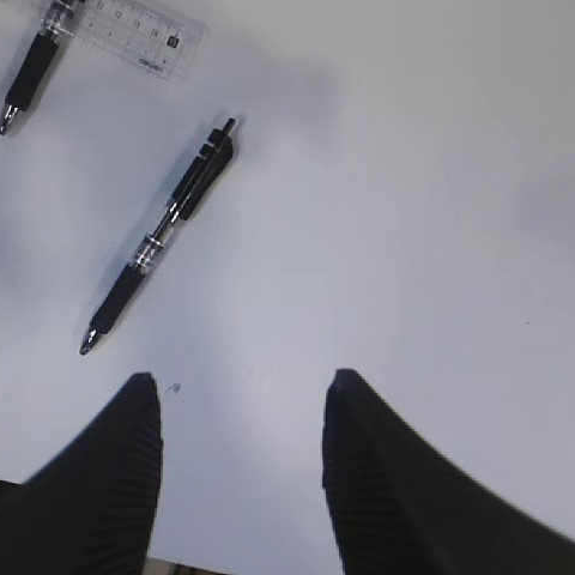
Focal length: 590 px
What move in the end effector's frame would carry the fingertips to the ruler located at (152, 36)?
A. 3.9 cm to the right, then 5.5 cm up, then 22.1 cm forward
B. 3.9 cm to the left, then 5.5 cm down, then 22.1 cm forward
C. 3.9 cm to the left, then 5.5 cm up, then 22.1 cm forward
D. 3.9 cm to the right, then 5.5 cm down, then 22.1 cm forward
C. 3.9 cm to the left, then 5.5 cm up, then 22.1 cm forward
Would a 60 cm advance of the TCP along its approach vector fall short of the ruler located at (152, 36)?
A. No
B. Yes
A. No
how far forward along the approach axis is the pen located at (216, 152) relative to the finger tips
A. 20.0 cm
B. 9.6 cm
A. 20.0 cm
